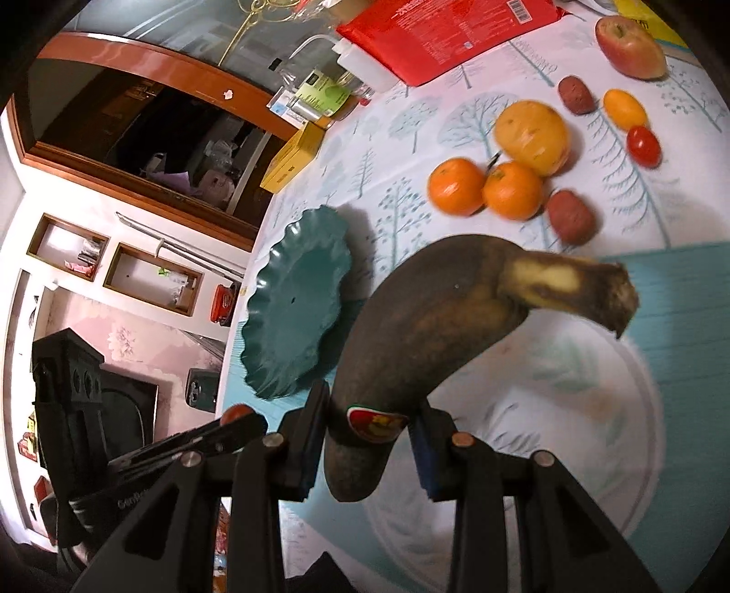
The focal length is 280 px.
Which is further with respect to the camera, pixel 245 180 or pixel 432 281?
pixel 245 180

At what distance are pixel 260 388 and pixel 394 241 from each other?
0.224m

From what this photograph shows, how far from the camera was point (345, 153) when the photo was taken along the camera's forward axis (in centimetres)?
39.2

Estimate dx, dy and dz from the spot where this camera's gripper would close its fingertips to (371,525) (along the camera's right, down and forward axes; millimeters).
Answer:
(3, 123, 38)

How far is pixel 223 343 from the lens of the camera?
1.583 metres

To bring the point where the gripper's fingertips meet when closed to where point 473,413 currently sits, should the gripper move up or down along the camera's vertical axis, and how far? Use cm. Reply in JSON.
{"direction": "down", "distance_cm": 2.1}

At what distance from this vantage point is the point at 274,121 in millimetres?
588

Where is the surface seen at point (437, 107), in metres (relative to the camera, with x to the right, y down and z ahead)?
(0.084, -0.243, 0.254)

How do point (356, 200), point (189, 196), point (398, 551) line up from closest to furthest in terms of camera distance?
point (398, 551) < point (356, 200) < point (189, 196)

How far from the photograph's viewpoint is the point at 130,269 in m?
1.240

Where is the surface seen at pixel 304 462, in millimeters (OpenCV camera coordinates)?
(-18, 42, 70)

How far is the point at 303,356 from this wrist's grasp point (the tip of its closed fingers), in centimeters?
16.8

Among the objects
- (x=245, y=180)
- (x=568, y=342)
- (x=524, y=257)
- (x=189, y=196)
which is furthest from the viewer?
(x=245, y=180)

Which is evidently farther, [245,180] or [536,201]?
[245,180]

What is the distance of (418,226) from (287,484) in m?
0.212

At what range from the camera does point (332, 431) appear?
0.101 m

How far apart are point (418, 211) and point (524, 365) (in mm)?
158

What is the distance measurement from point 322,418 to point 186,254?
1.552m

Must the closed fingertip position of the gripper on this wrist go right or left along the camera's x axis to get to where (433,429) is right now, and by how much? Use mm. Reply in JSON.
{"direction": "right", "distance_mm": 20}

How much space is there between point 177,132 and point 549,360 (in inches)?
86.53

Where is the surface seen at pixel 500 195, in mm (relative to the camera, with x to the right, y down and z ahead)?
(79, -71, 141)

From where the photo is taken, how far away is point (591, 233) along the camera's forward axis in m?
0.117

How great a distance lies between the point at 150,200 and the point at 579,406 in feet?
4.752

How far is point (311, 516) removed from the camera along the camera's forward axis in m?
0.215

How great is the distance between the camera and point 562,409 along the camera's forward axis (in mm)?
110

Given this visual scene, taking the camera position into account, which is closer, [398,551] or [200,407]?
[398,551]

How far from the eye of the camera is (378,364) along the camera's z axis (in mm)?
75
